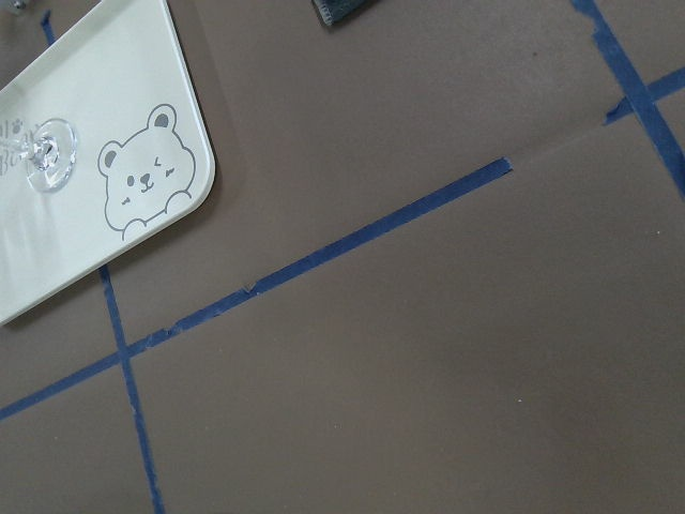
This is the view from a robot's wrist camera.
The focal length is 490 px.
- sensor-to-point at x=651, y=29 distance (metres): 0.259
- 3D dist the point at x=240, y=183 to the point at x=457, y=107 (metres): 0.164
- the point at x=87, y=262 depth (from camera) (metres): 0.424
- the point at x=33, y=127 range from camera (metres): 0.477
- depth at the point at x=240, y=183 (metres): 0.366
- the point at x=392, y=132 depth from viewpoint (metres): 0.317
